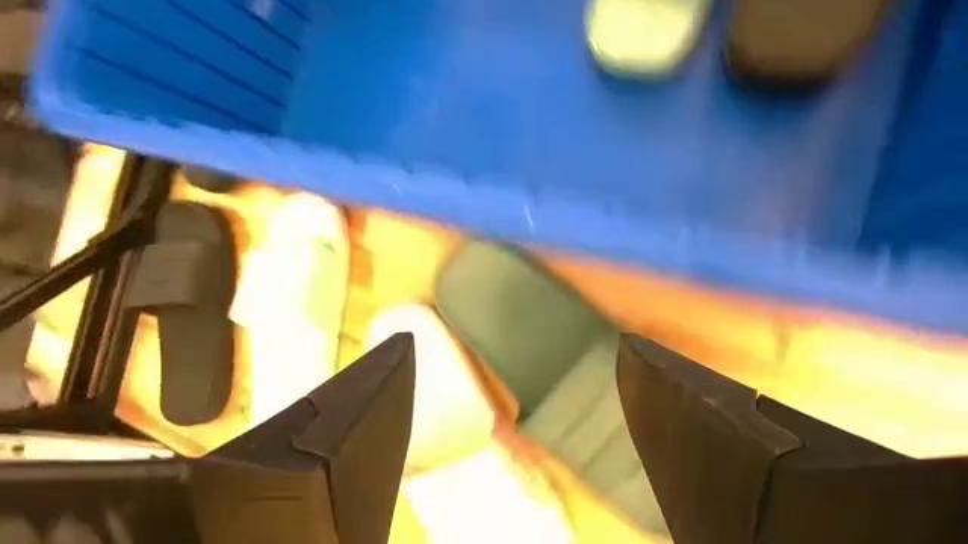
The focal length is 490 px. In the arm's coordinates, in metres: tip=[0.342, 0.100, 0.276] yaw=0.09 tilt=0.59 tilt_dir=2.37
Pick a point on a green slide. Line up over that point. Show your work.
Green slide: pixel (545, 380)
Spot straight below the gripper: (646, 322)
Error right in the image: about -0.070 m
Error up in the image: about -0.042 m
Image right, in the arm's axes = (cos(yaw), sin(yaw)) = (cos(0.09), sin(0.09)) = (0.996, 0.090)
Image up, in the arm's axes = (-sin(yaw), cos(yaw)) = (-0.090, 0.996)
Move = error right * image right + error up * image up = -0.070 * (0.996, 0.090) + (-0.042) * (-0.090, 0.996) = (-0.066, -0.048) m
Goal = tip + move = (0.342, 0.100) + (-0.066, -0.048) = (0.276, 0.052) m
Distance to move = sqrt((-0.066)^2 + (-0.048)^2) = 0.082 m
Lined up before the move (within 0.02 m)? 0.082 >= 0.02, so no
